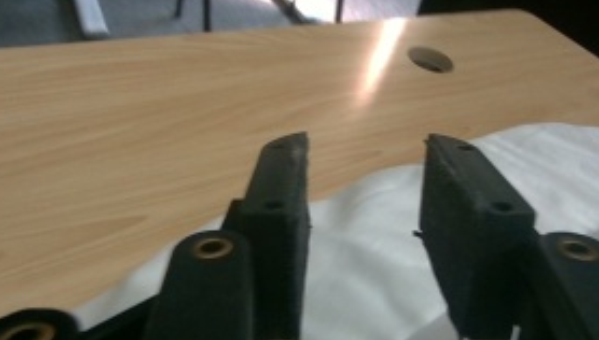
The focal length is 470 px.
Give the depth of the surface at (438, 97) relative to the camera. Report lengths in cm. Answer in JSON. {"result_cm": 42.9}
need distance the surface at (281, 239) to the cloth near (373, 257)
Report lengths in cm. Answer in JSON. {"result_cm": 21.4}
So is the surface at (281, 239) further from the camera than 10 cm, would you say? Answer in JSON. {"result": false}
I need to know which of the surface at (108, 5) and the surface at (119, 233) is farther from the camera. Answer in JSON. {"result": "surface at (108, 5)"}
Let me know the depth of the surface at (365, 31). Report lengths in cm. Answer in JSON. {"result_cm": 49.9}
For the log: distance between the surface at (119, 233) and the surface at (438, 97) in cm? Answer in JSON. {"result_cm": 29.9}
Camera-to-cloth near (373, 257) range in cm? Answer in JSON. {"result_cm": 28.2}
